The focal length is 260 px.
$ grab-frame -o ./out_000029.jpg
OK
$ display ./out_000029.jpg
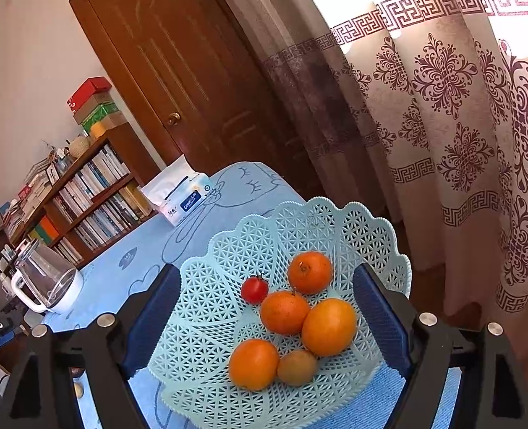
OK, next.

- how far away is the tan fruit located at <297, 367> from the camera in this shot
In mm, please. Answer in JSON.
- {"value_mm": 149}
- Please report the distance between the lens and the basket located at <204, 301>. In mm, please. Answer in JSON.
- {"value_mm": 247}
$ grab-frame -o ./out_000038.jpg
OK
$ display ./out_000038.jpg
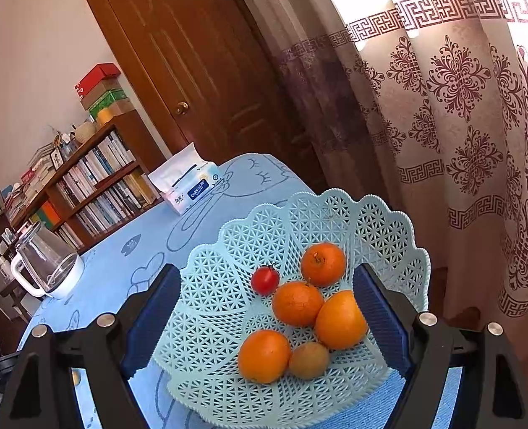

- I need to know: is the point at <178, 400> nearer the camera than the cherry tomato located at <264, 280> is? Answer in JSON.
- {"value": true}
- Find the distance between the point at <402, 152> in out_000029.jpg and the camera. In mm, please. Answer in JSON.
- {"value_mm": 581}
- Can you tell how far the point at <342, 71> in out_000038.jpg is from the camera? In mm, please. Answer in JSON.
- {"value_mm": 794}
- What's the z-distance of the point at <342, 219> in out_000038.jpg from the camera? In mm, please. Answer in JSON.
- {"value_mm": 232}
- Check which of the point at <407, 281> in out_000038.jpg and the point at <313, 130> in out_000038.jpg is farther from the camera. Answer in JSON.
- {"value": "point at <313, 130> in out_000038.jpg"}
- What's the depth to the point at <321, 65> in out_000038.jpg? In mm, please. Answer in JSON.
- {"value_mm": 787}
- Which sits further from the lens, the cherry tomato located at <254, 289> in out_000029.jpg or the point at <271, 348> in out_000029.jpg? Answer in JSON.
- {"value": "cherry tomato located at <254, 289> in out_000029.jpg"}
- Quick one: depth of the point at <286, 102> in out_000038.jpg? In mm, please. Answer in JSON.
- {"value_mm": 1283}
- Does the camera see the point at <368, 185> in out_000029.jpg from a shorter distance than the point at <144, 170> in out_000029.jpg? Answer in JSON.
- {"value": true}
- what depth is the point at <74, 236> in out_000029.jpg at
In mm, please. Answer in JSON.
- {"value_mm": 1461}
